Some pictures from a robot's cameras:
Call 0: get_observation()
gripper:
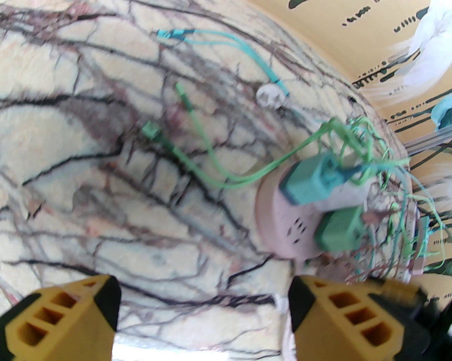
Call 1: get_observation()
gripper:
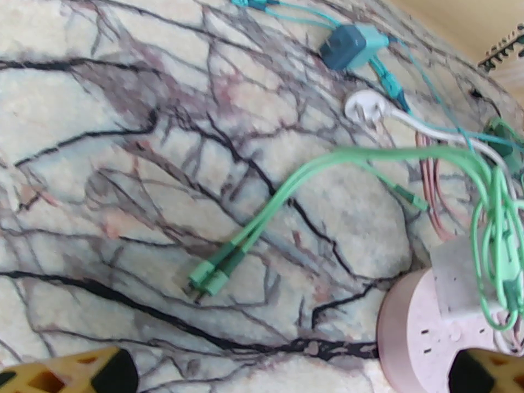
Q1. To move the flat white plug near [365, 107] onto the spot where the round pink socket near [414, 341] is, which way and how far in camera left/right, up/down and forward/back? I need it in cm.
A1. 1.8 cm to the right, then 15.7 cm down, then 7.7 cm back.

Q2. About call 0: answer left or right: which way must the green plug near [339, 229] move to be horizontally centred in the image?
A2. Left.

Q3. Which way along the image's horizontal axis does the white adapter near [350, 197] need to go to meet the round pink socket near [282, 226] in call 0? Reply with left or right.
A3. Left.

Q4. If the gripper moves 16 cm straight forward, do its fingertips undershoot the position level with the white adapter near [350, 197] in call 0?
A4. Nope.

